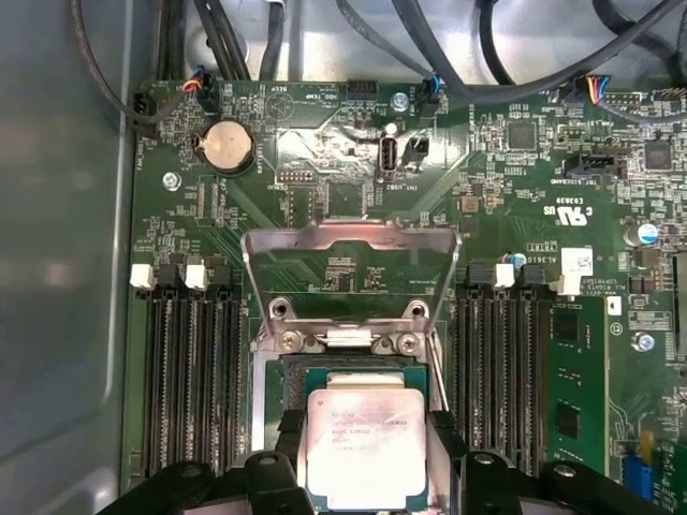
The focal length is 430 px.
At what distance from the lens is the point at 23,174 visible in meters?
0.118

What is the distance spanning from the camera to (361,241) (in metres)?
0.175

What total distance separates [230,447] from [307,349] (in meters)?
0.051

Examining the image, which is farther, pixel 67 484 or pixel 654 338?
pixel 654 338

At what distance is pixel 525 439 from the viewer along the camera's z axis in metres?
0.167

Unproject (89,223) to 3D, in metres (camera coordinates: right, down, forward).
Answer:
(-0.090, -0.014, 0.151)

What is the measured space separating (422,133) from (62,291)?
0.146m

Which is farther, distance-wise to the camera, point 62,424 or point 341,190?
point 341,190

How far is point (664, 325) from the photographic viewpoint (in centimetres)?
17.3

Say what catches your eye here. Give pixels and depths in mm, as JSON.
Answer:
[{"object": "cpu", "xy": [366, 433], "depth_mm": 155}, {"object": "cover", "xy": [354, 234], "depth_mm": 175}]

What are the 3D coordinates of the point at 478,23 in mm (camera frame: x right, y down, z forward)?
(63, -110, 194)

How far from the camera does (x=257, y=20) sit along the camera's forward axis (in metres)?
0.199

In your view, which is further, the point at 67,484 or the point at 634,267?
the point at 634,267

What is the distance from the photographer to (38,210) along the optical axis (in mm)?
124

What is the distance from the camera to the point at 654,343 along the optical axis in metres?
0.172

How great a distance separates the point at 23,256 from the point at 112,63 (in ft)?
0.284

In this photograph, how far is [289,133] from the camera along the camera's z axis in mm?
178

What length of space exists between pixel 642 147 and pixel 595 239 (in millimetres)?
45
